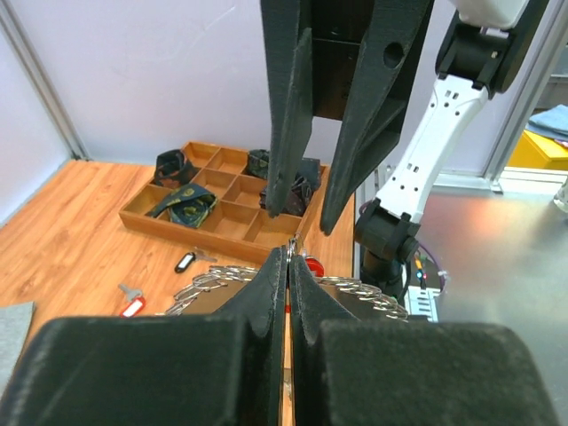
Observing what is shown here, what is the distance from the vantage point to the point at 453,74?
1.478 ft

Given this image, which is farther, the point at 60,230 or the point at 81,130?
the point at 81,130

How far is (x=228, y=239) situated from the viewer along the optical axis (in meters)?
0.597

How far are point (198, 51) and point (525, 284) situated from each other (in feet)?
2.425

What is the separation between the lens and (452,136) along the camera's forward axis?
17.70 inches

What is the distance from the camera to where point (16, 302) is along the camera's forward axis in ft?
1.868

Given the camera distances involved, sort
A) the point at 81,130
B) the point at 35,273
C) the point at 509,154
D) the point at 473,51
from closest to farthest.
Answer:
the point at 473,51 → the point at 35,273 → the point at 509,154 → the point at 81,130

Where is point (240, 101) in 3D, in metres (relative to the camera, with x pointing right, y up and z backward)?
(-0.108, 0.249, -0.754)

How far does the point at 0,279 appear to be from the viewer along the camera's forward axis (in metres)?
0.605

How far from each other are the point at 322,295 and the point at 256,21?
2.196 ft

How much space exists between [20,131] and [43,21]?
0.772 ft

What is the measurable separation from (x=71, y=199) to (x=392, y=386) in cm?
87.8

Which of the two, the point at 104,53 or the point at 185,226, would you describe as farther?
the point at 104,53

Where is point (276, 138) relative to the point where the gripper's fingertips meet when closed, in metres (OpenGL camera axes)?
(-0.005, 0.054, -0.010)

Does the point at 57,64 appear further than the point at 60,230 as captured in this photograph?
Yes

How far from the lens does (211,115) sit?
0.787m

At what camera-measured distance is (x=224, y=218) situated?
69.3 centimetres

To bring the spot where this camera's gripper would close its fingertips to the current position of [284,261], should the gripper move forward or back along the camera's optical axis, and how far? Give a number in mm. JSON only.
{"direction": "back", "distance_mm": 23}

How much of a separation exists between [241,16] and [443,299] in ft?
2.008

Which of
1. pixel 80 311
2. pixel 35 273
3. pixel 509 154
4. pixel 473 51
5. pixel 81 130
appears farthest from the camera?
pixel 81 130

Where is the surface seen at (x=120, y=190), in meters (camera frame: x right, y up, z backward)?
(-0.380, 0.058, -0.774)

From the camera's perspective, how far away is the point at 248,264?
618 mm

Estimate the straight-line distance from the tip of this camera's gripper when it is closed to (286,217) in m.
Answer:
0.490

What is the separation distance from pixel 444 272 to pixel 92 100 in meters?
0.842

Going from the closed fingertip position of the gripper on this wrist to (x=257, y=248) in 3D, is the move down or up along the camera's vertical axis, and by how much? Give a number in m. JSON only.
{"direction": "down", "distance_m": 0.035}

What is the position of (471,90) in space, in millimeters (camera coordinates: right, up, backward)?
(230, 158, -434)

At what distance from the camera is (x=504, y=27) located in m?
0.390
